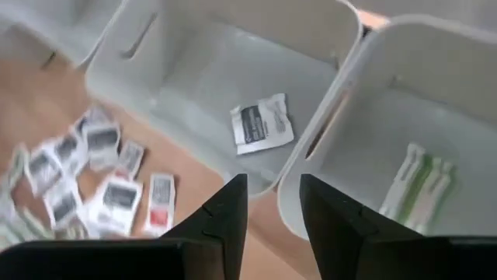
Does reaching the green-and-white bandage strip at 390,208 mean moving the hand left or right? right
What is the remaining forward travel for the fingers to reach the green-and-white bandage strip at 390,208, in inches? 2.6 inches
